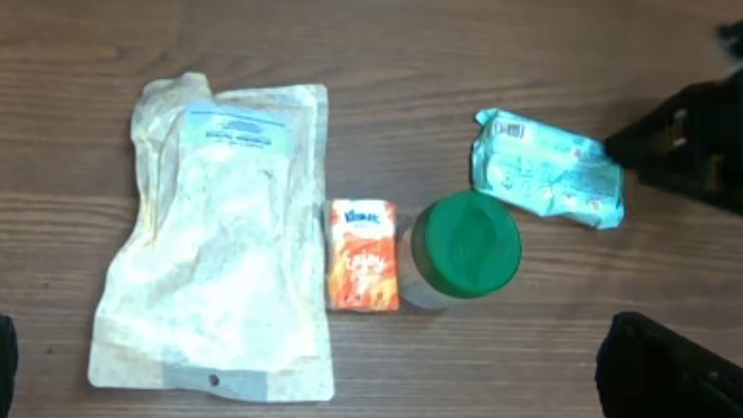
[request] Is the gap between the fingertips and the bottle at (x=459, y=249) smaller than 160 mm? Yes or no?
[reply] No
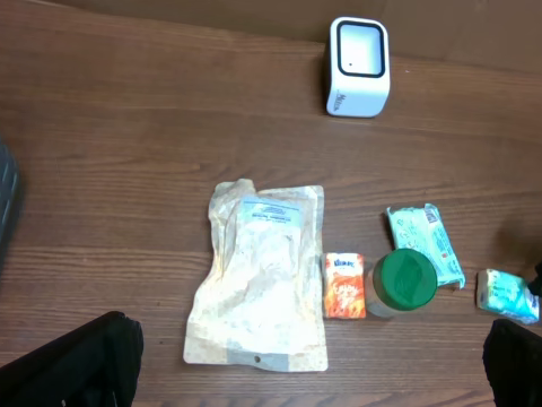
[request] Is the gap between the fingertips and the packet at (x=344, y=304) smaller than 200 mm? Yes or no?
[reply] No
